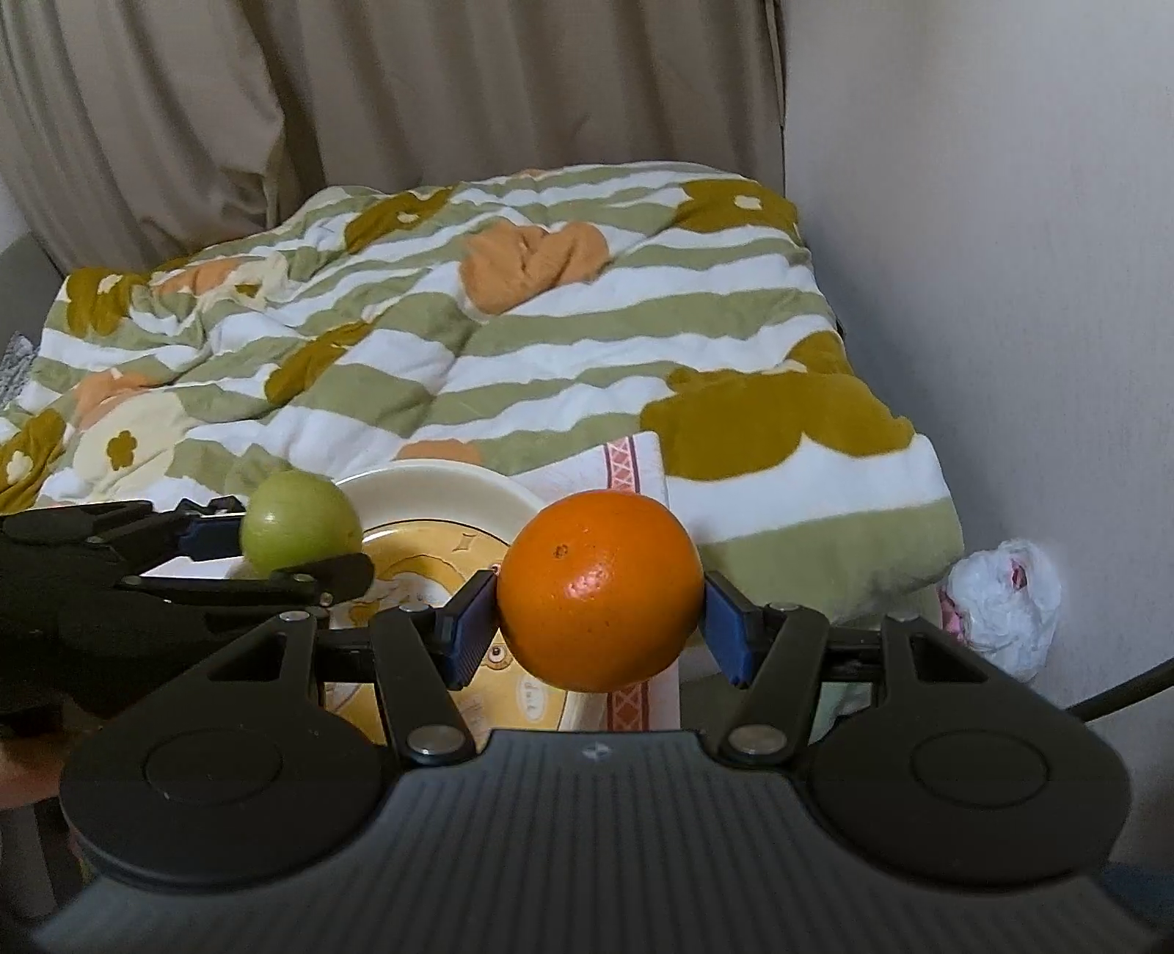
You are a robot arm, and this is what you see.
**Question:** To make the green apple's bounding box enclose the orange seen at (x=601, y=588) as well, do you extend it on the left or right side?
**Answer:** right

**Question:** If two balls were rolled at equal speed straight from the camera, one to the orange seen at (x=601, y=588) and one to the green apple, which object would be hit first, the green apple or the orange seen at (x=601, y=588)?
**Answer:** the orange

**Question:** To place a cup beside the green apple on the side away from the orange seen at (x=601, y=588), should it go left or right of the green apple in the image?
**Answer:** left

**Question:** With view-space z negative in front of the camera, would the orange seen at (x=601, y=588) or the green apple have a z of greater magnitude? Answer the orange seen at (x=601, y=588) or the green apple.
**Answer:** the green apple

